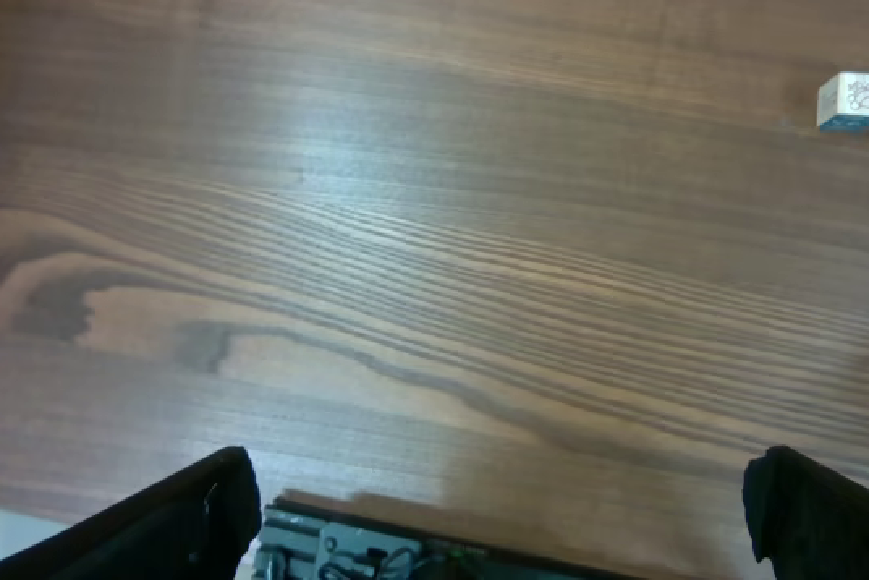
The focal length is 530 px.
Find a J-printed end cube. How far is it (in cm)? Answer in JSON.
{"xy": [853, 91], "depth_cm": 36.6}
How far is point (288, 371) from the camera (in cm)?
41.2
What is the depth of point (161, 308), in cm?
42.0
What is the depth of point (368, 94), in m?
0.416
